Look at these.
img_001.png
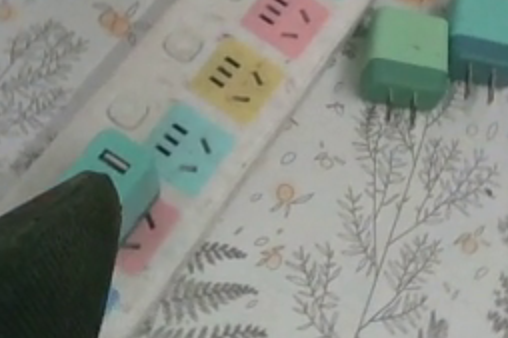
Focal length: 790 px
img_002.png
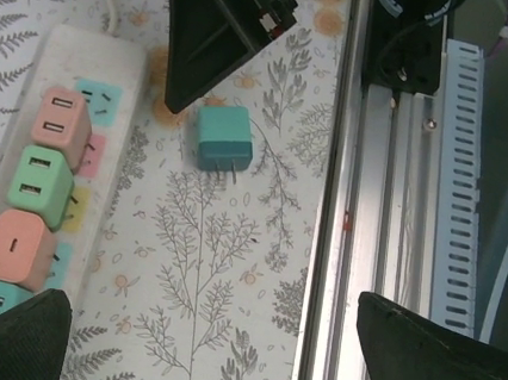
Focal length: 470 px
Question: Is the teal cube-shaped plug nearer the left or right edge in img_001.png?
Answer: right

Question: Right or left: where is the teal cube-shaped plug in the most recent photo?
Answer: left

